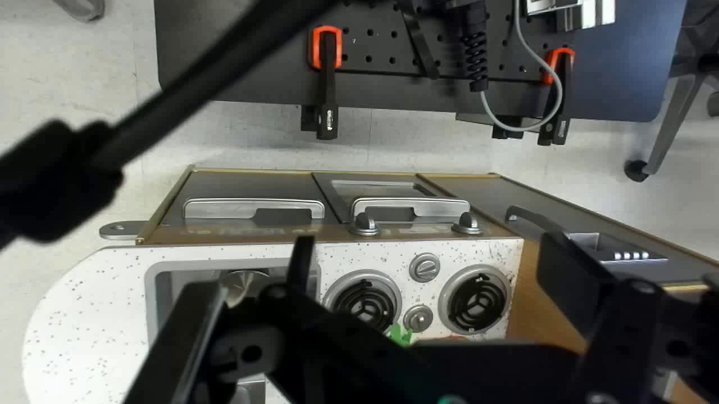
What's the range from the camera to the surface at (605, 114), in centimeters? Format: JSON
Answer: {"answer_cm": 51.4}
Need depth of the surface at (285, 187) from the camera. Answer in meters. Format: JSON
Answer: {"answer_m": 0.903}
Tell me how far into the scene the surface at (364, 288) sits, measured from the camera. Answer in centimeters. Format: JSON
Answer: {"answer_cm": 66.8}
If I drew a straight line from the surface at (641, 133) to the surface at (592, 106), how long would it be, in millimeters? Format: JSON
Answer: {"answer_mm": 1145}
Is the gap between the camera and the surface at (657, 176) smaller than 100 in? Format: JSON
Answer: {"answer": true}
